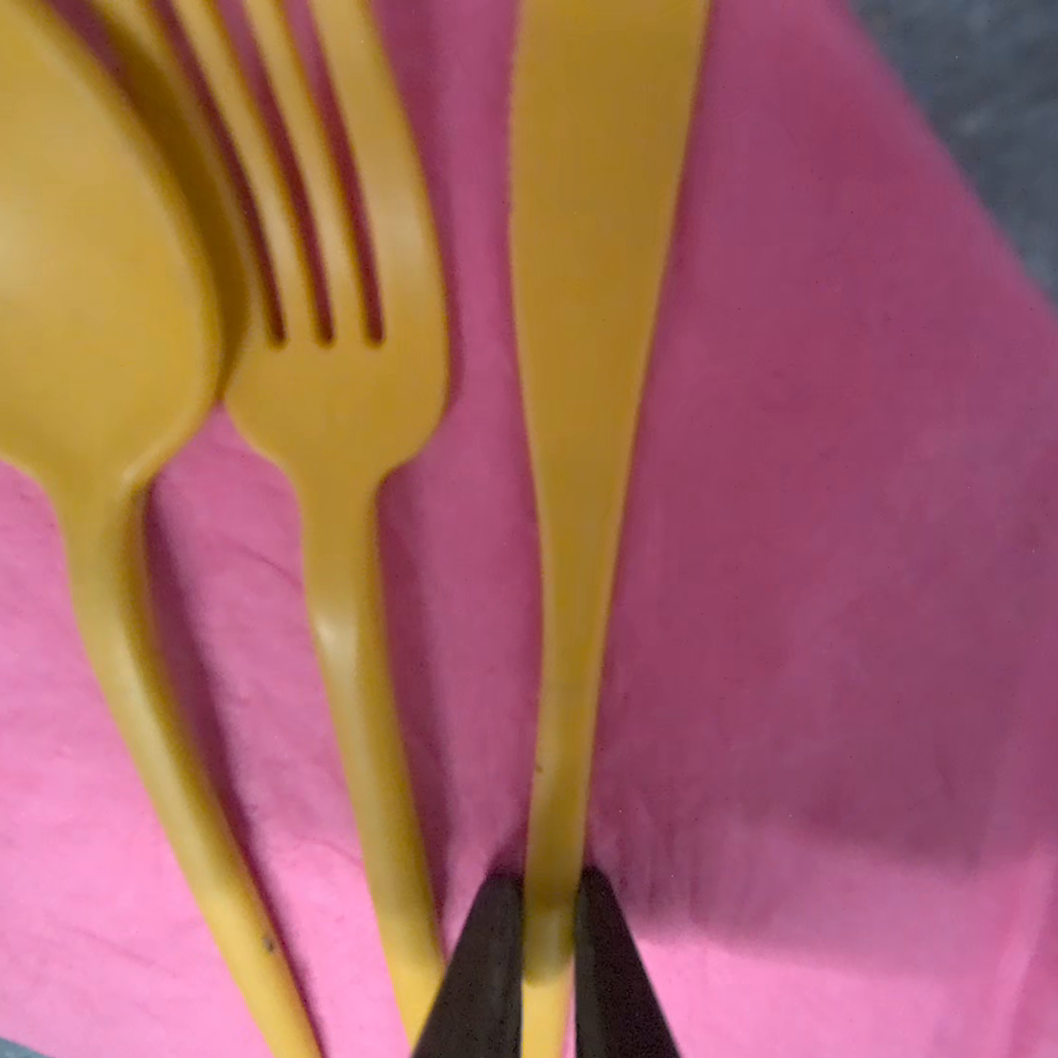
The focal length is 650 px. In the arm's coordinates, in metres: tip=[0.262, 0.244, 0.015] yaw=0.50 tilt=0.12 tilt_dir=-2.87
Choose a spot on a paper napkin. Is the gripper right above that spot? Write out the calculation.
Paper napkin: pixel (890, 600)
Where the gripper would land: (541, 920)
Offset right in the picture ≈ 0.038 m
Offset up in the picture ≈ 0.052 m
Picture right, in the arm's axes = (cos(yaw), sin(yaw)) = (cos(0.50), sin(0.50)) = (0.878, 0.479)
Picture up, in the arm's axes = (-sin(yaw), cos(yaw)) = (-0.479, 0.878)
Move = offset right × picture right + offset up × picture up = 0.038 × (0.878, 0.479) + 0.052 × (-0.479, 0.878) = (0.008, 0.064) m
Target = tip + move = (0.262, 0.244) + (0.008, 0.064) = (0.270, 0.308) m
Distance to move = √(0.008² + 0.064²) = 0.064 m
Lined up (within 0.02 m)? 0.064 ≥ 0.02, so no
